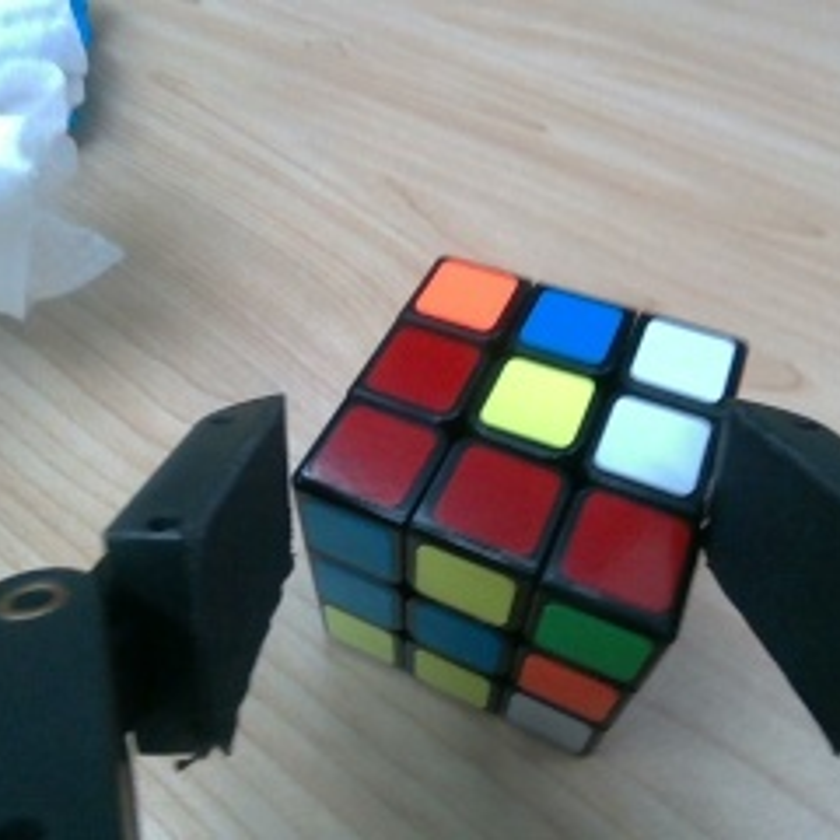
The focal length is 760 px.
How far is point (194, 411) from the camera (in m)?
0.19
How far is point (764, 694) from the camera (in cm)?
14.3
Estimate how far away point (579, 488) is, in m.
0.09
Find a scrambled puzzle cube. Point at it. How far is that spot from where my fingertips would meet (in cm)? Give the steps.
Where the fingertips would meet: pixel (485, 478), depth ≈ 11.2 cm
Scrambled puzzle cube: pixel (502, 477), depth ≈ 9.2 cm
Forward = object depth - fingertip depth = 9.2 - 11.2 = -2.0 cm
Right of the fingertips ≈ 0.0 cm
Down from the fingertips ≈ -0.1 cm
Straight-line distance = √(forward² + right² + down²) = √((-2.0)² + 0.0² + (-0.1)²) = 2.0 cm
